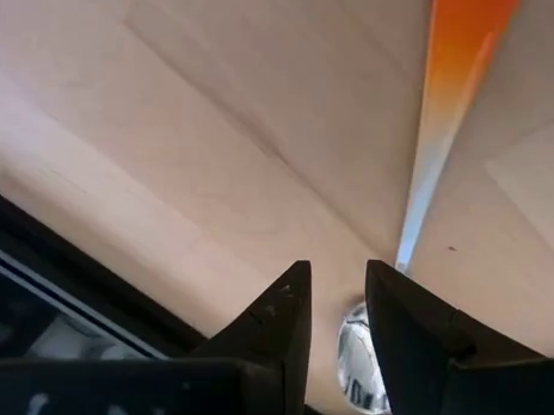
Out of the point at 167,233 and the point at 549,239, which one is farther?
the point at 167,233

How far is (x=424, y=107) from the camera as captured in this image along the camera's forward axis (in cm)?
8.7

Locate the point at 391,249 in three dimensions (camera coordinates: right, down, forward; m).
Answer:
(0.035, 0.013, 0.116)

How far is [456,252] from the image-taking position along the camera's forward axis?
0.355ft

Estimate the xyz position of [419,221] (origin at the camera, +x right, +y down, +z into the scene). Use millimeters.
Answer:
(40, 4, 106)

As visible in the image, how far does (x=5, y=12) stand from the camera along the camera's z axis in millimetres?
109

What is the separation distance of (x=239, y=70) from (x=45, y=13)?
5.4cm

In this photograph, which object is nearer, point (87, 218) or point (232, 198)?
point (232, 198)

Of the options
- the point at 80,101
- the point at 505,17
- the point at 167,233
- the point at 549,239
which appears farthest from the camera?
the point at 167,233

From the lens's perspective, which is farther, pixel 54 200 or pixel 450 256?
pixel 54 200

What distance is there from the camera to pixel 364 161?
0.330ft

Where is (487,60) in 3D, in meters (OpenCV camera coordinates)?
(0.044, -0.031, 0.076)

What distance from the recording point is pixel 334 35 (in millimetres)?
84

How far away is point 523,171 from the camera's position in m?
0.088

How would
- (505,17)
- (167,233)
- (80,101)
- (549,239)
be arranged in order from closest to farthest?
(505,17) < (549,239) < (80,101) < (167,233)

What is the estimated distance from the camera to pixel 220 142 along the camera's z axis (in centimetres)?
11.2

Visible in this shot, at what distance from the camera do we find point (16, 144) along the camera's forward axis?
14.2cm

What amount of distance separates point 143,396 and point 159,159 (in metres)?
0.096

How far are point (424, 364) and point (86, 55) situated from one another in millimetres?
113

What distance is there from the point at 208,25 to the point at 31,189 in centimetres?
10.6

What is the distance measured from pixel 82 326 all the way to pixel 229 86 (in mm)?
138

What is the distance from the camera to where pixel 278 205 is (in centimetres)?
12.0

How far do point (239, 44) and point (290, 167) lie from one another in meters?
0.035
